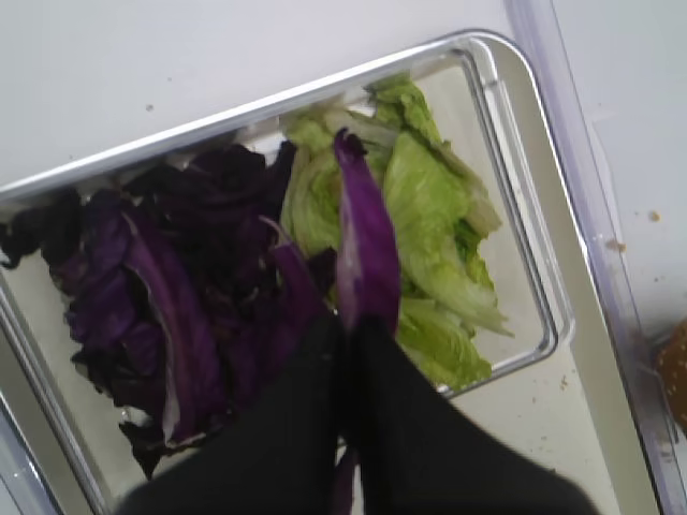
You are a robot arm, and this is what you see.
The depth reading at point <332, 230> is 22.5cm.
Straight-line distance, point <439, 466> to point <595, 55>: 25.6cm.
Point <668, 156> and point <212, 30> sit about 23.5cm from each other.
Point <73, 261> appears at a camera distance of 20.3cm.
